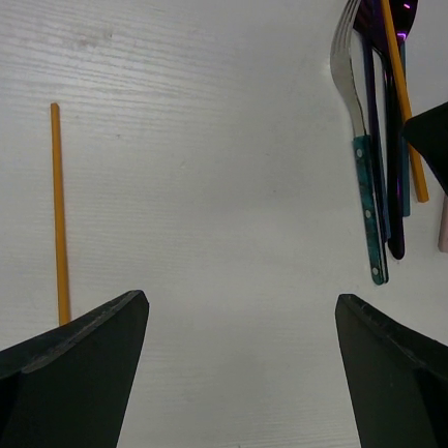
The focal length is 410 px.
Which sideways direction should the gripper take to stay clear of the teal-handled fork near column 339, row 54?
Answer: Left
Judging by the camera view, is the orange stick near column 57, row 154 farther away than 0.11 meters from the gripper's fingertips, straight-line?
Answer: Yes
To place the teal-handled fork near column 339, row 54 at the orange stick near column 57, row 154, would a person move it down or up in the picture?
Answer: Down
